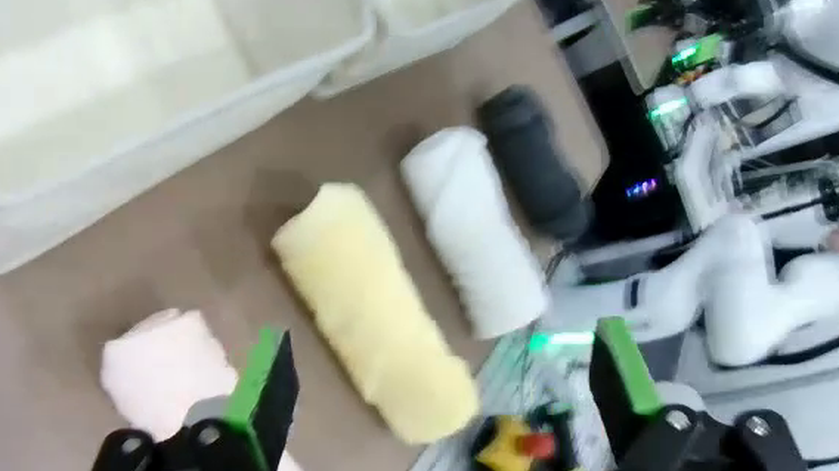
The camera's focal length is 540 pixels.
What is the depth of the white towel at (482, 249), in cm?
53.5
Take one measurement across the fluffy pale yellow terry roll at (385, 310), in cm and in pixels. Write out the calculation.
Real span: about 8.0 cm
Edge pixels: (330, 343), (417, 292)
Span in pixels = sqrt((417 - 330)^2 + (343 - 292)^2) = 101 px
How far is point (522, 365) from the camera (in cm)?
83.3
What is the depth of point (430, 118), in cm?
60.0
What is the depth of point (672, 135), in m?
1.789
